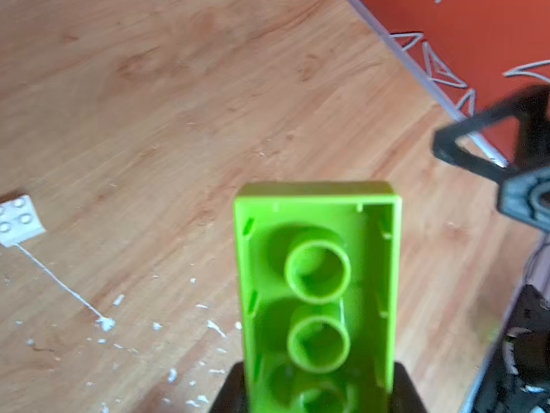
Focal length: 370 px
Taking pixel (131, 406) as the reference, pixel (391, 104) is farther away by 197 mm.
The camera is separated from the lime brick at (318, 309) by 83 mm.
Relative to the camera, pixel (234, 388) sits at a depth of 89 mm.
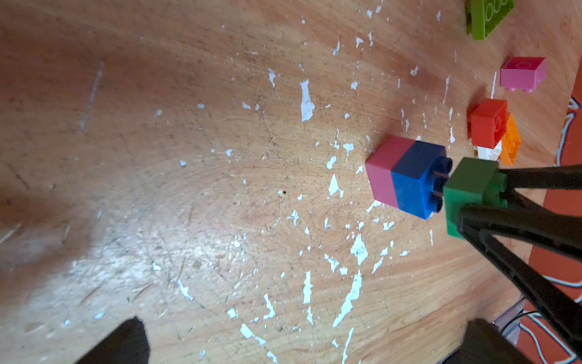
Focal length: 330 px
Taking pixel (206, 35) as the reference, the blue brick at (418, 183) is farther away by 60 mm.
The camera is separated from the green brick at (472, 192) by 168 mm.
Relative to the camera, pixel (185, 174) sits at a depth of 133 mm.
